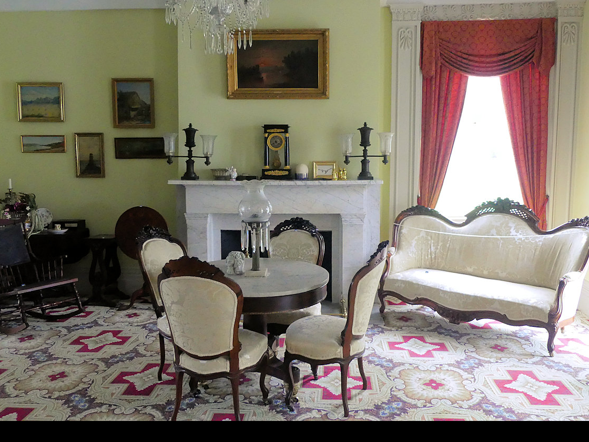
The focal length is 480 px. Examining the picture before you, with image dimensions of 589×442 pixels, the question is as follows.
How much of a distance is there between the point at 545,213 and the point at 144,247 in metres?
4.40

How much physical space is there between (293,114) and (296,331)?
9.47 ft

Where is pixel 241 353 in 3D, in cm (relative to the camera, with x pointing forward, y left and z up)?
(284, 31, -78)

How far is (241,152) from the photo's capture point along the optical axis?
5.40 meters

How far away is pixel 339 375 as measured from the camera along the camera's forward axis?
356 cm

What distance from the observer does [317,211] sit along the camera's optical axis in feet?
17.4

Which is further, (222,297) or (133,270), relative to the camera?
(133,270)

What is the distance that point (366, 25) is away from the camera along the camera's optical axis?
5.22 metres

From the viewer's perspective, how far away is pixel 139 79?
5644 millimetres

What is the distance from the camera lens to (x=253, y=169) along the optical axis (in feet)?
17.8

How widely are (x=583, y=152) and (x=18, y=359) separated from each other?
5829 millimetres

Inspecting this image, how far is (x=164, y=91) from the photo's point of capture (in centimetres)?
569

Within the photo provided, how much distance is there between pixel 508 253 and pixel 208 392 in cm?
327

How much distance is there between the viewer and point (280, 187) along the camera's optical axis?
17.3 ft

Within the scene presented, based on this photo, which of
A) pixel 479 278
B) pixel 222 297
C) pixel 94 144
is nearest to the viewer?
pixel 222 297

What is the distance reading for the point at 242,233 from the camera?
3.37 meters

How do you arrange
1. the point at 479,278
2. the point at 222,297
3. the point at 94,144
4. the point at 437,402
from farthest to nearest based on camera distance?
the point at 94,144 > the point at 479,278 > the point at 437,402 > the point at 222,297

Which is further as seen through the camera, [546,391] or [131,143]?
[131,143]

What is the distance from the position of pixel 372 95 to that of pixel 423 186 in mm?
1217

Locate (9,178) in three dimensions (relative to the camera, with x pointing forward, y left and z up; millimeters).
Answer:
(5826, 3488, 524)

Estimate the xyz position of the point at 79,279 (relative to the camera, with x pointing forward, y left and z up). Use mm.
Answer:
(5924, 2665, -728)

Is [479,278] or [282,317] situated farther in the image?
[479,278]

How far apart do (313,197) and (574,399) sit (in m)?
3.02
